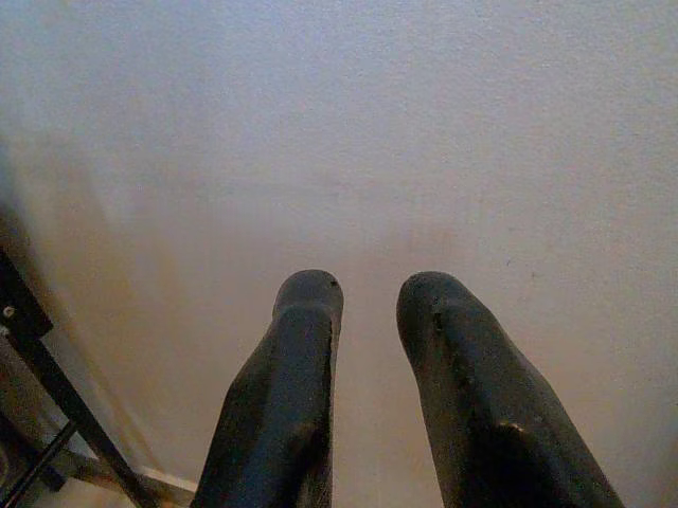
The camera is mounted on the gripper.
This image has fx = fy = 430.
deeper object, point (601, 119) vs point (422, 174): point (422, 174)
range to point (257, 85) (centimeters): 26.8
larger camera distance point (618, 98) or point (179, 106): point (179, 106)
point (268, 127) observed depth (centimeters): 28.4
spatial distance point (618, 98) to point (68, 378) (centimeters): 71.1
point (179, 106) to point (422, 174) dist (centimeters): 16.9
